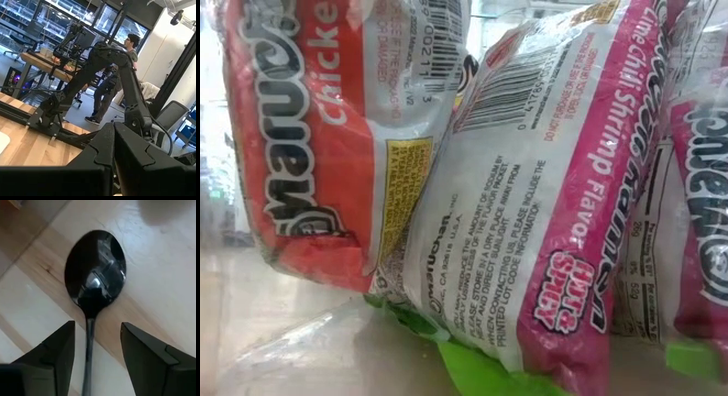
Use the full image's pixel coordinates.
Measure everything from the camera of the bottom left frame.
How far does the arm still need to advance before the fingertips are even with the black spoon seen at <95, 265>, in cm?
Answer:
1.9
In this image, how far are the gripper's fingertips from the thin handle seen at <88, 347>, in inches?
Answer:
0.7
